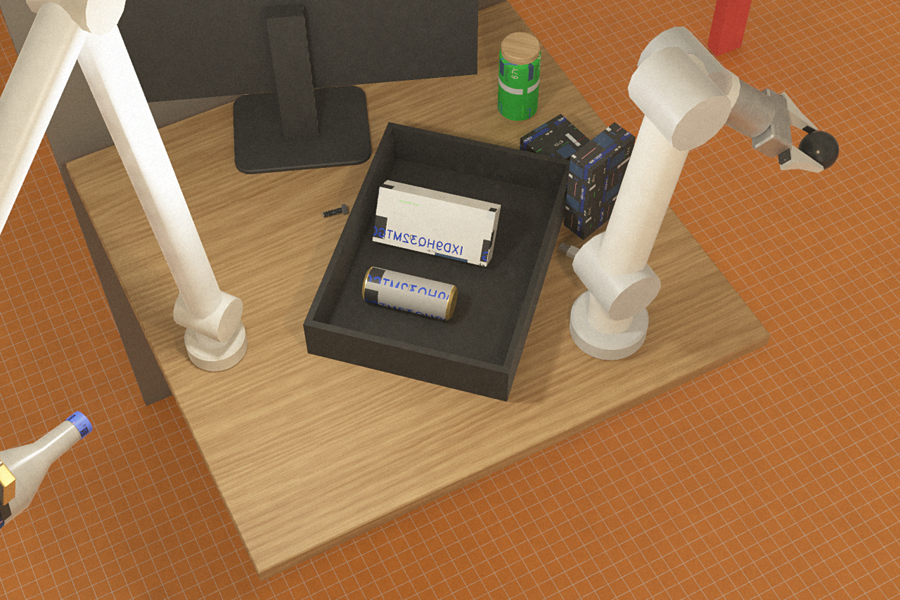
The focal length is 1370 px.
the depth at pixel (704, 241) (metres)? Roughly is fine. The depth is 3.1 meters.
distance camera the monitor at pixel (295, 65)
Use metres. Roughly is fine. Close to 2.1 meters.
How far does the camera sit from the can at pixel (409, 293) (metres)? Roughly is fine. It's roughly 2.0 meters from the lens.
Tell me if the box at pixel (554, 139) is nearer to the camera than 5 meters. Yes
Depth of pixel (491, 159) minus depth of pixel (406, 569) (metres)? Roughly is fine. -0.5 meters.
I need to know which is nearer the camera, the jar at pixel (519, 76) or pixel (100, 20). Pixel (100, 20) is closest.
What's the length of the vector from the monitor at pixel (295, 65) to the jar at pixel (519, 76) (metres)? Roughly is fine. Approximately 0.4 meters.
